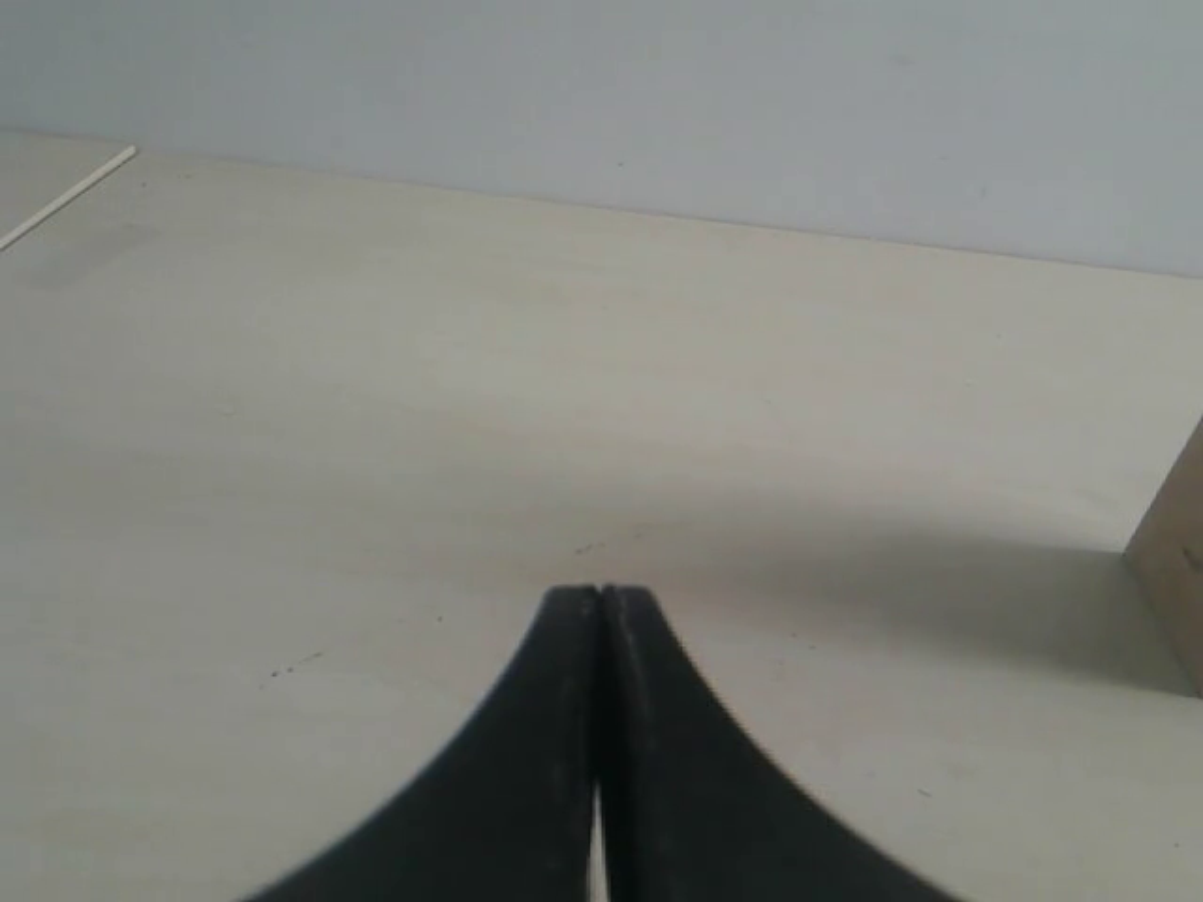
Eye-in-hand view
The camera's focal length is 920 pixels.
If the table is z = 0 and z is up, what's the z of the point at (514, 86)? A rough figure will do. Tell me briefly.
The point at (514, 86) is 78 mm above the table.
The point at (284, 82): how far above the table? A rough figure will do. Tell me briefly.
The point at (284, 82) is 61 mm above the table.
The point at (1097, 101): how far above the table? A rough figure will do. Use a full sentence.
Measured up from the table, the point at (1097, 101) is at 112 mm.
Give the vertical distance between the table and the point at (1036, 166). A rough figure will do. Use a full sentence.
Measured up from the table, the point at (1036, 166) is at 66 mm.
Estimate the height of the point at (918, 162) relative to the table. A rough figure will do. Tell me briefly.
The point at (918, 162) is 60 mm above the table.
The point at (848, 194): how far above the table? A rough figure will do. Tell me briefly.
The point at (848, 194) is 31 mm above the table.
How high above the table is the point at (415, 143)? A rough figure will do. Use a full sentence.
Relative to the table, the height of the point at (415, 143) is 31 mm.
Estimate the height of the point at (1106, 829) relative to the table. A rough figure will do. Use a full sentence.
Measured up from the table, the point at (1106, 829) is at 0 mm.
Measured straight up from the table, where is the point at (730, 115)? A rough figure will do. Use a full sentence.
Measured up from the table, the point at (730, 115) is at 77 mm.
